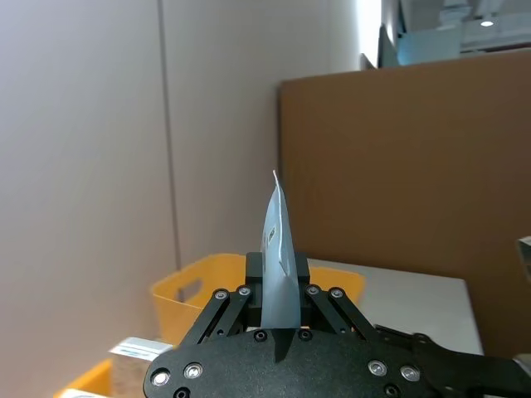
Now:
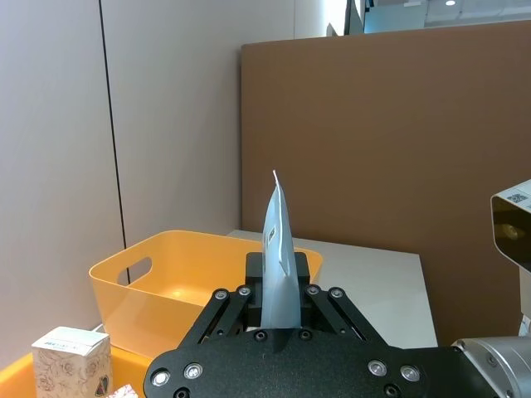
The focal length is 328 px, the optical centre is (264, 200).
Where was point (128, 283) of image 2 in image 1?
[183, 300]
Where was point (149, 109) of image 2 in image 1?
[201, 144]
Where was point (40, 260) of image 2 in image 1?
[111, 279]
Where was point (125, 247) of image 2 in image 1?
[179, 269]
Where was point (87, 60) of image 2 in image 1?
[152, 105]
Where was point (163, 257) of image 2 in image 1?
[212, 279]
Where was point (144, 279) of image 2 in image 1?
[198, 297]
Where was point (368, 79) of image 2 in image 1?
[403, 107]
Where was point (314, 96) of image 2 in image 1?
[350, 125]
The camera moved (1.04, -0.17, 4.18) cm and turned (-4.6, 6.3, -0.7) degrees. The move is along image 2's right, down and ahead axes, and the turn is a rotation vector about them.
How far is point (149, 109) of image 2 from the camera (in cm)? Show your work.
Match in image 1: (201, 144)
Lens distortion: small
With the camera's turn undone = (201, 144) rotated by (4.6, -6.3, 0.7) degrees = (162, 113)
Parallax in x = 162 - 149 = 13 px
Pixels from centre = 162 - 264 = -102 px
Depth = (focal length * move right - pixels from centre * move ahead) / parallax = (328 * 1.04 - (-102) * 4.18) / 13 = (341.12 - (-426.36)) / 13 = 767.48 / 13 = 59.0 cm
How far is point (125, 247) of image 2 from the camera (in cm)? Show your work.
Match in image 1: (179, 269)
Lens distortion: small
With the camera's turn undone = (179, 269) rotated by (4.6, -6.3, 0.7) degrees = (140, 243)
Parallax in x = 140 - 125 = 15 px
Pixels from centre = 140 - 264 = -124 px
Depth = (focal length * move right - pixels from centre * move ahead) / parallax = (328 * 1.04 - (-124) * 4.18) / 15 = (341.12 - (-518.32)) / 15 = 859.44 / 15 = 57.3 cm
